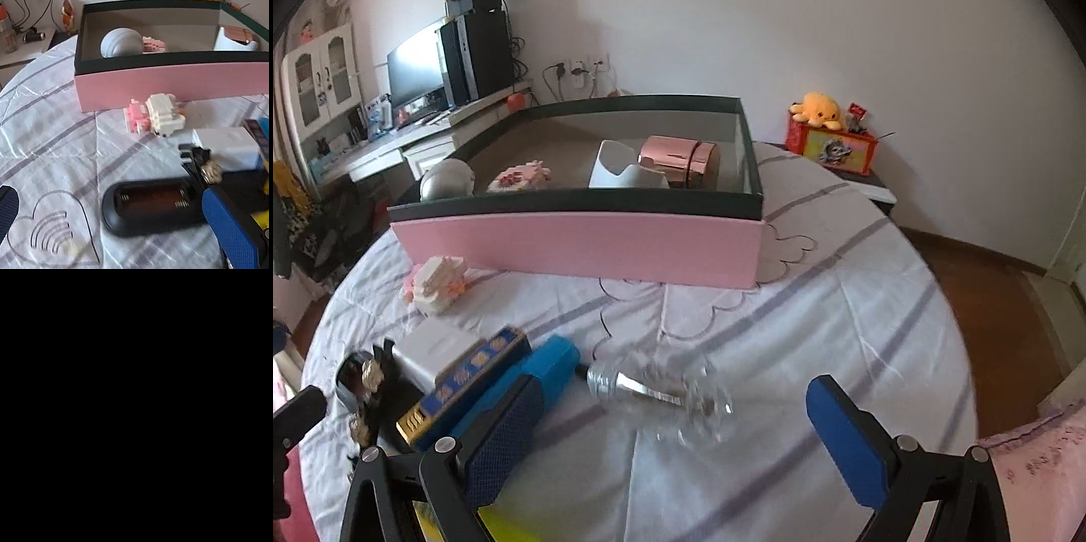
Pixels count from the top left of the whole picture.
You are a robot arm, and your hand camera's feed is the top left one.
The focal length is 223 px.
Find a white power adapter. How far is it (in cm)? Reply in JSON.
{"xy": [225, 146], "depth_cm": 15.0}
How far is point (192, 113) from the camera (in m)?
0.216
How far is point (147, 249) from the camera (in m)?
0.126
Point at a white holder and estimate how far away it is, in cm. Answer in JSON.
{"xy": [234, 43], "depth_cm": 22.0}
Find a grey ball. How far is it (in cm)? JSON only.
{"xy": [119, 47], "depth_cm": 20.9}
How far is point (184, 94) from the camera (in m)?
0.225
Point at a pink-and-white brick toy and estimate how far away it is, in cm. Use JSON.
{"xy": [156, 117], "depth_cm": 18.7}
